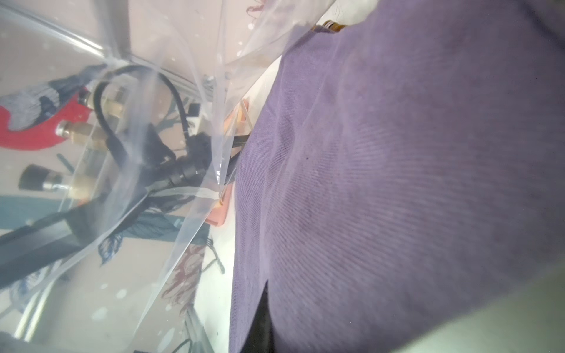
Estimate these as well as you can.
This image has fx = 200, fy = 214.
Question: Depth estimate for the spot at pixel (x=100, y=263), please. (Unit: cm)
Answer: Its depth is about 59.3cm.

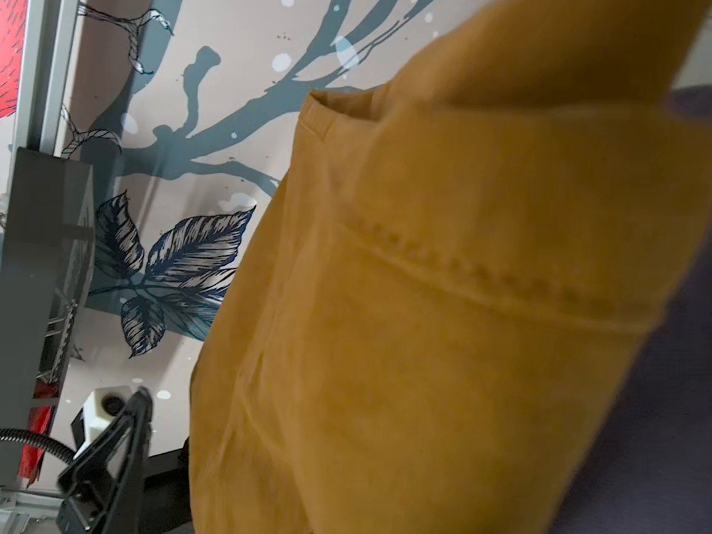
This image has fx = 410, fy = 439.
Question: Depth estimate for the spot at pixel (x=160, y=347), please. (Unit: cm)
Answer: Its depth is about 64.6cm.

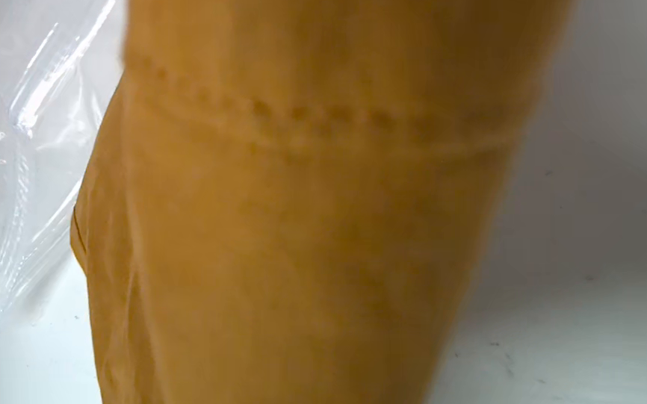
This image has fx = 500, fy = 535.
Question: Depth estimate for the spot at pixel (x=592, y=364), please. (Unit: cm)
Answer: Its depth is about 19.6cm.

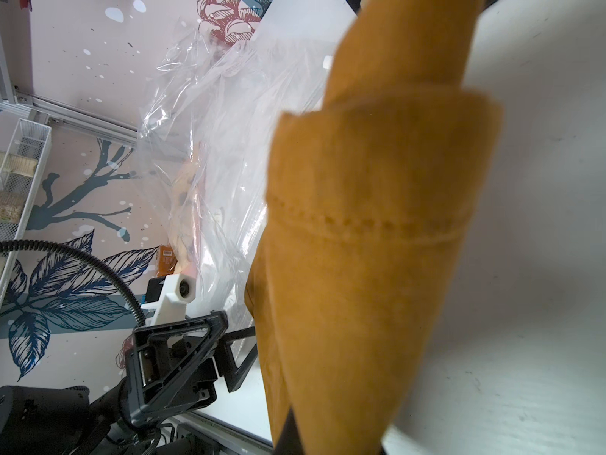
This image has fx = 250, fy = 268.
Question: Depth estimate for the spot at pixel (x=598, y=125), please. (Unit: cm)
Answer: Its depth is about 12.9cm.

